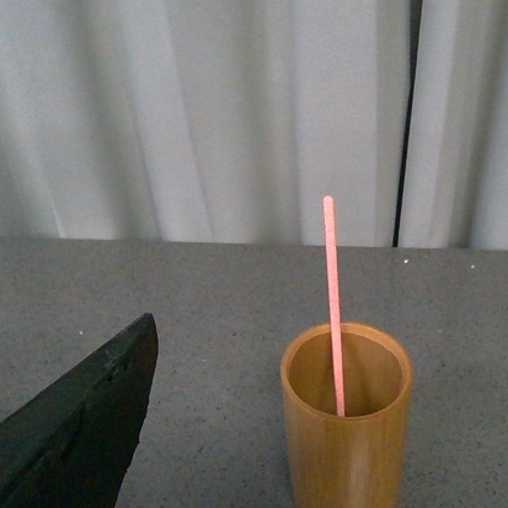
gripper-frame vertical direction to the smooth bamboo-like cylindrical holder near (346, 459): down
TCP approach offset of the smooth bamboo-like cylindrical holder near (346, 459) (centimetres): 10
